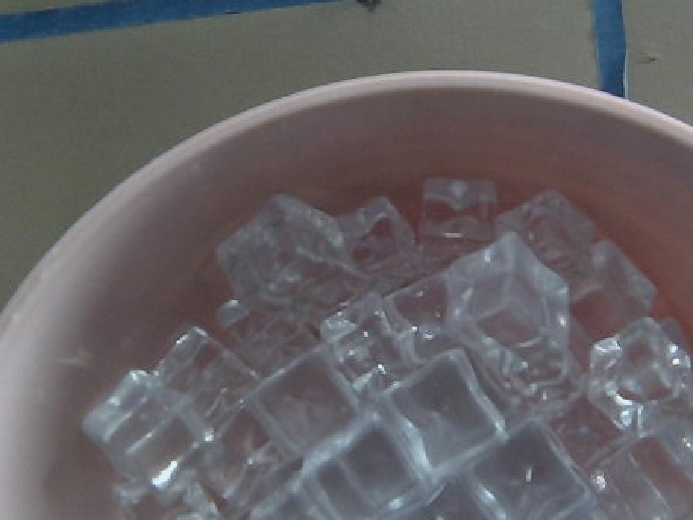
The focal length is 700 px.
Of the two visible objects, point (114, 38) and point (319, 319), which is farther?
point (114, 38)

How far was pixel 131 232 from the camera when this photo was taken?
0.19 metres

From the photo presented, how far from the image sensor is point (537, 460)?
169 millimetres

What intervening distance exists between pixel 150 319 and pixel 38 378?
0.03 meters

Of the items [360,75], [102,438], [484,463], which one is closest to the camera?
[484,463]

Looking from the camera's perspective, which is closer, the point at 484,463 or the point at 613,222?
the point at 484,463

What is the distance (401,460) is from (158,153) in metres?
0.14

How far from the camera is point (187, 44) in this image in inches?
9.99

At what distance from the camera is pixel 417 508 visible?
0.17 metres

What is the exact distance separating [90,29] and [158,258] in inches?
4.39

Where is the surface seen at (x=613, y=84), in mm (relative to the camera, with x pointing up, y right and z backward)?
(60, 91, -232)

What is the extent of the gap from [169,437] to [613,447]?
11.7 cm

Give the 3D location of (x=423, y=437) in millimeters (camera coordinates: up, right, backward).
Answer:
(-44, 19, -171)

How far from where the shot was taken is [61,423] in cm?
19.4

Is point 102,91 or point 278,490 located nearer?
point 278,490

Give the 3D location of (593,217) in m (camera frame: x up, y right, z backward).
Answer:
(0.012, 0.070, -0.194)

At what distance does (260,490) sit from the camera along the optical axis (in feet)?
0.60

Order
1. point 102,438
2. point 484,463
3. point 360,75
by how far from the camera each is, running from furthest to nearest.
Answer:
point 360,75 > point 102,438 > point 484,463

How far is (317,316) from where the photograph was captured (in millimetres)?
194

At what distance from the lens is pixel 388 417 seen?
17.3 cm

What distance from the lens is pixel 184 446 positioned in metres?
0.19

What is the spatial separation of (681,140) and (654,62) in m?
0.06
